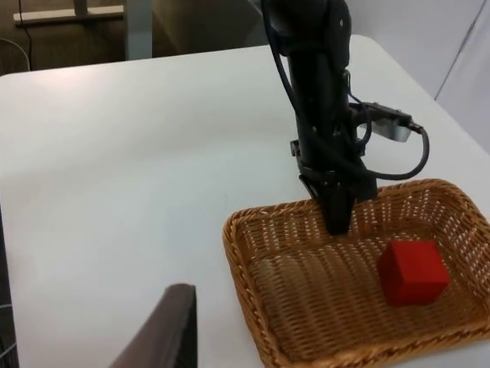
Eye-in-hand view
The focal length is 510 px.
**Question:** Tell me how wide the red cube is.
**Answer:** 70 mm.

